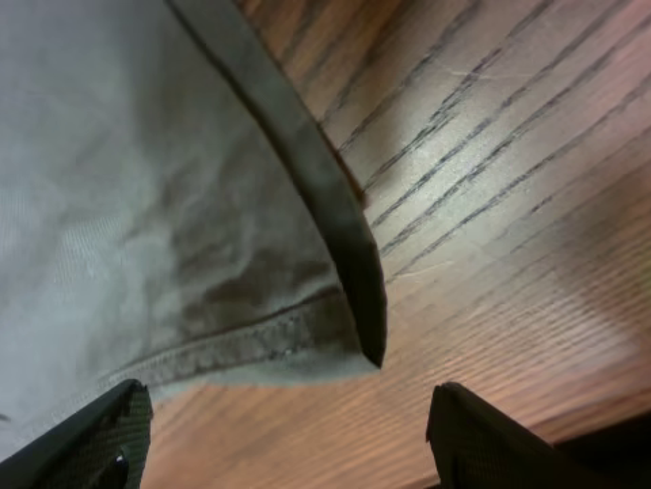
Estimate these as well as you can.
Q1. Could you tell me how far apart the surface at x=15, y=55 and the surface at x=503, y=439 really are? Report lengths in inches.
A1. approx. 4.8in

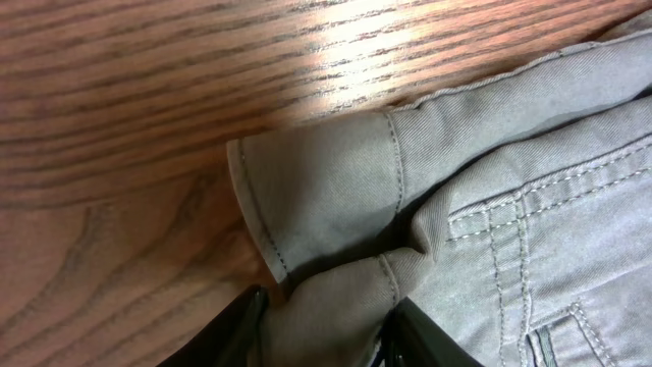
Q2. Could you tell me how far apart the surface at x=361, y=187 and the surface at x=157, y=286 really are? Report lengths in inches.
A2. approx. 2.8in

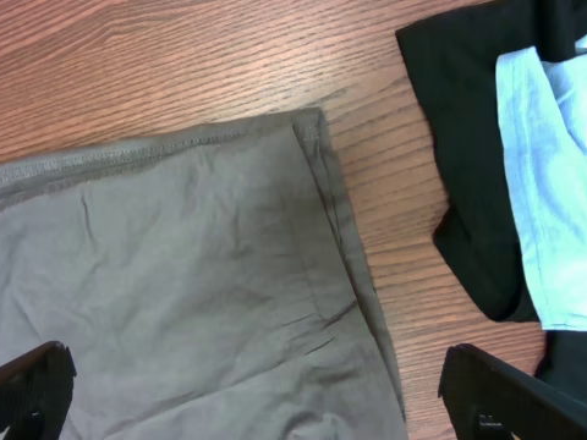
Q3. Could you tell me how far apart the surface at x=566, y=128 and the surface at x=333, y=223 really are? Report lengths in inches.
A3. approx. 6.1in

